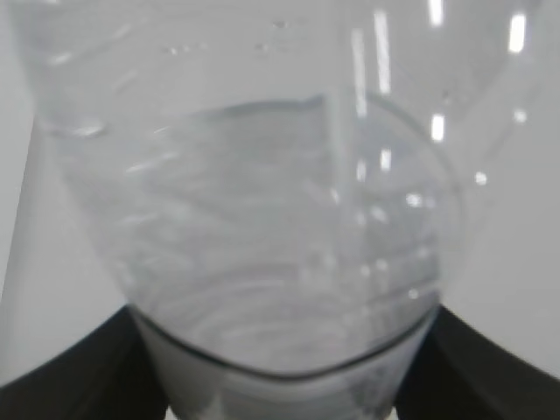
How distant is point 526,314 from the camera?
0.965 feet

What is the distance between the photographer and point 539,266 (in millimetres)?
299

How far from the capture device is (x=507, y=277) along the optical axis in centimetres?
30.5

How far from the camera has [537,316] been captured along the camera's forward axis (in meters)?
0.290
